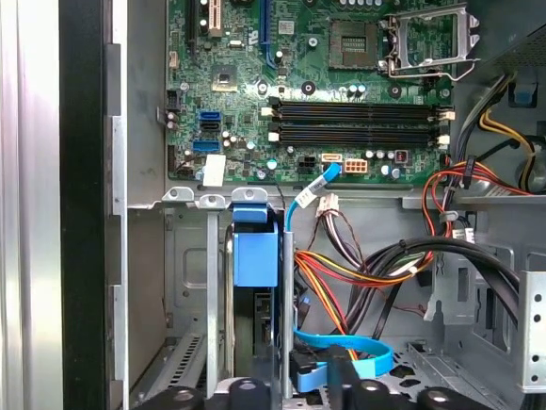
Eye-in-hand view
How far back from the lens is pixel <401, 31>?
The camera is 31.7 cm from pixel <401, 31>.
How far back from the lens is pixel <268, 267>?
The camera is 18.0 cm from pixel <268, 267>.
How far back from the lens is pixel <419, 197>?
The camera is 32.7 cm from pixel <419, 197>.
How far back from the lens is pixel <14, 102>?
The camera is 33.3 cm from pixel <14, 102>.
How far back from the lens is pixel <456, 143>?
The camera is 32.6 cm from pixel <456, 143>.
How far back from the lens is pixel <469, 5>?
The camera is 31.3 cm from pixel <469, 5>.
